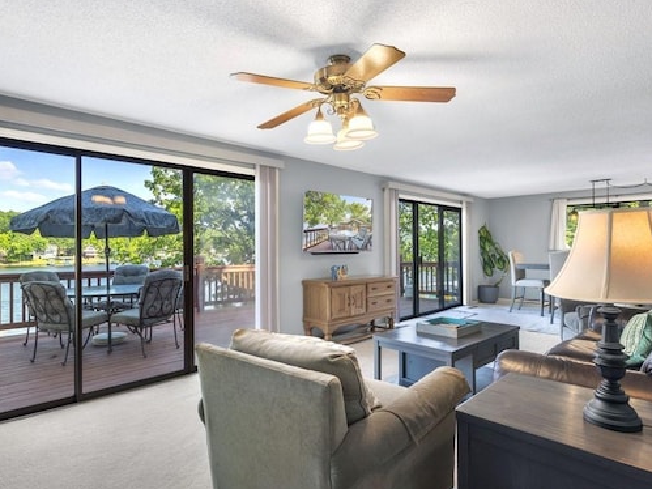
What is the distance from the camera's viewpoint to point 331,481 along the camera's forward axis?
4.09 feet

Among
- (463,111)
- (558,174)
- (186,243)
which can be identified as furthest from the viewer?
(558,174)

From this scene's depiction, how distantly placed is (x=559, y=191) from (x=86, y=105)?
7.58m

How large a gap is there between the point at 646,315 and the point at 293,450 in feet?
7.59

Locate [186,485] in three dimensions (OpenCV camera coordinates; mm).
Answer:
(-716, 1236, 2005)

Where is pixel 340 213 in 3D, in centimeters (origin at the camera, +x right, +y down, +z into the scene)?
(19, -41, 507)

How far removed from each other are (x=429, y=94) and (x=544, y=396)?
1.52 metres

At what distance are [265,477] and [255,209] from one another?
3111mm

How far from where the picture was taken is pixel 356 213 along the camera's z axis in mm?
5284

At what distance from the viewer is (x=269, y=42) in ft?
6.48

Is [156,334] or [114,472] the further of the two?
[156,334]

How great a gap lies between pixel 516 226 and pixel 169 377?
714 centimetres

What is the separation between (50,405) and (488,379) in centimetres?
355

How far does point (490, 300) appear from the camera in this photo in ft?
25.9

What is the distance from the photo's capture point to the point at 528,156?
4.43 meters

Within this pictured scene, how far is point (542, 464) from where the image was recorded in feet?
4.02

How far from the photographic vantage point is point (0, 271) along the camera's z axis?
294cm

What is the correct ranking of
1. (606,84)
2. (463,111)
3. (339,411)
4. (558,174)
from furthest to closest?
(558,174)
(463,111)
(606,84)
(339,411)

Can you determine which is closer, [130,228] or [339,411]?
[339,411]

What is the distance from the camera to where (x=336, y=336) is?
4933 millimetres

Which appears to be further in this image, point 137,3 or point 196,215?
point 196,215

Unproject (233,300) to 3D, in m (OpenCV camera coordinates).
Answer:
(-1.00, 0.59, 4.18)

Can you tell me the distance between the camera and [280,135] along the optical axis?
3635 mm
